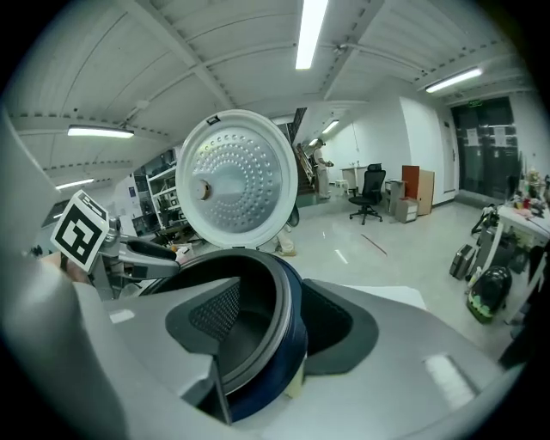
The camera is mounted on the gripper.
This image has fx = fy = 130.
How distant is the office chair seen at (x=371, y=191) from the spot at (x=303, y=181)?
Approx. 327.2 cm.
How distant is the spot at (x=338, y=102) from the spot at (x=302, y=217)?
Approx. 292.5 cm.
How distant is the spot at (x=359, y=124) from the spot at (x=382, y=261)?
Approx. 364.8 cm.
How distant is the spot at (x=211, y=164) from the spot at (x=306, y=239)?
Approx. 208.5 cm.
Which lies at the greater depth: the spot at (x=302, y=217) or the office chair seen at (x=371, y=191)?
The spot at (x=302, y=217).
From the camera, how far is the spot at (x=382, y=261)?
Approx. 120.3 cm.
